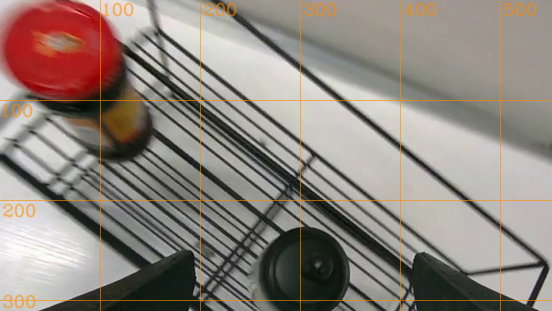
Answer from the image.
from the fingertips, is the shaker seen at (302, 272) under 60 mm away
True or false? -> false
